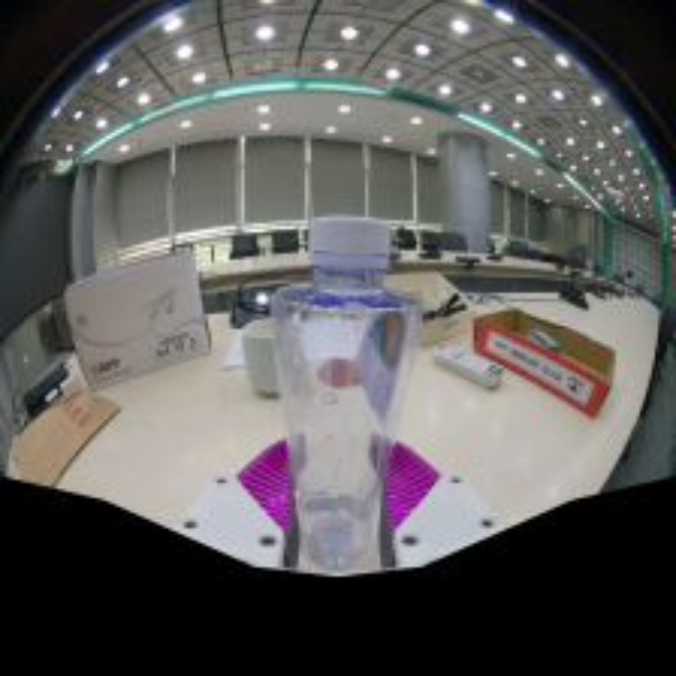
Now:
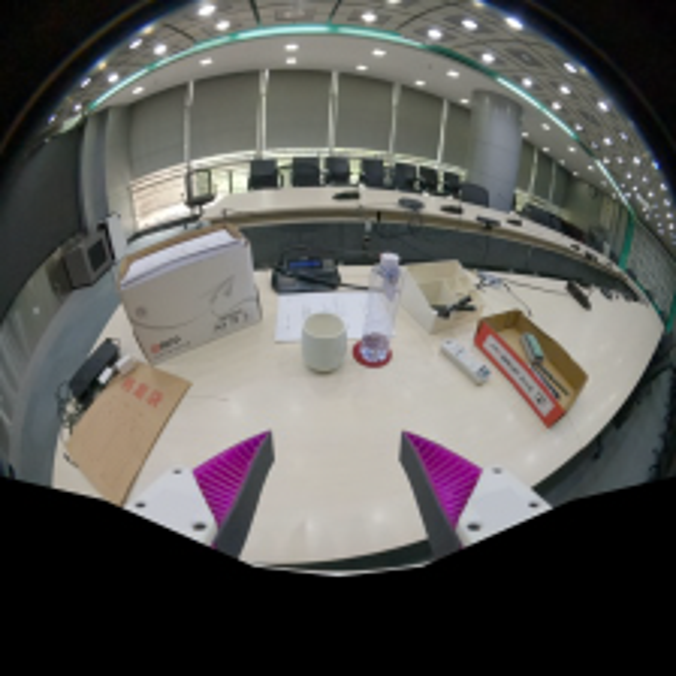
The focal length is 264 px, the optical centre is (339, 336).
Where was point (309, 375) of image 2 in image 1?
[256, 400]
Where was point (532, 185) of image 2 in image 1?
[507, 226]
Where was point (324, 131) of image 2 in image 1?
[301, 202]
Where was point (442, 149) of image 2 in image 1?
[416, 209]
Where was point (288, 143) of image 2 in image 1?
[267, 217]
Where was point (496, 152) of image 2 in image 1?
[467, 196]
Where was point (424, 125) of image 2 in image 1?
[395, 185]
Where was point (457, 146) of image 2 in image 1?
[429, 202]
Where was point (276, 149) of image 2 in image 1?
[255, 223]
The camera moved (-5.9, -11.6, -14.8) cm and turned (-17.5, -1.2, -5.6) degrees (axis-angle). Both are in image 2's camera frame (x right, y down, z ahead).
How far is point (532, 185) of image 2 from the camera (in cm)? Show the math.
In image 1: (507, 226)
Lens distortion: too large to triangulate
Depth by eye ≈ 544.3 cm
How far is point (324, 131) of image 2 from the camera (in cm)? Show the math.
In image 1: (301, 202)
Lens distortion: too large to triangulate
Depth by eye ≈ 389.8 cm
